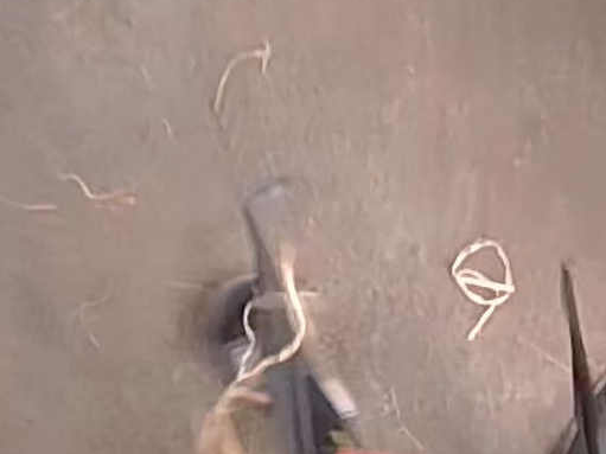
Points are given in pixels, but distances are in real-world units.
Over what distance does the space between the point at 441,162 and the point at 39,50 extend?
22.00 inches

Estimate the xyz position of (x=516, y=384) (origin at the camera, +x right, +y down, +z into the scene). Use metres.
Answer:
(0.273, 0.201, 1.159)

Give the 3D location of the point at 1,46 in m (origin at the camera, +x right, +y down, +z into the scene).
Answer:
(-0.409, -0.245, 1.243)

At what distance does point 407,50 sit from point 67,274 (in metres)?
0.548

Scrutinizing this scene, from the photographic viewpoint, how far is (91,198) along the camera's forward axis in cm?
123.0

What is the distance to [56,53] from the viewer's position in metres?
1.223

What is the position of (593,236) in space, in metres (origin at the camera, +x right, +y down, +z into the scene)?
(0.362, 0.012, 1.120)

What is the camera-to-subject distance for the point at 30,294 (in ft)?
4.155

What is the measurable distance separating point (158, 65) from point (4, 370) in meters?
0.481

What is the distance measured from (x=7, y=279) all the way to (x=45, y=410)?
0.628ft

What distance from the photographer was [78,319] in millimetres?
1259

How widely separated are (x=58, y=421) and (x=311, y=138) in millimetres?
532

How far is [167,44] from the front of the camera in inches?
46.88

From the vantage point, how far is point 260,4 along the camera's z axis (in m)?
1.162

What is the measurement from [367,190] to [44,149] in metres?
0.441

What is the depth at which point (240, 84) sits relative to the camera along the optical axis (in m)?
1.182

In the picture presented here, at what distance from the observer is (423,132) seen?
1.151m

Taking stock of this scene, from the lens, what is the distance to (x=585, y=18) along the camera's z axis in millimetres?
1100
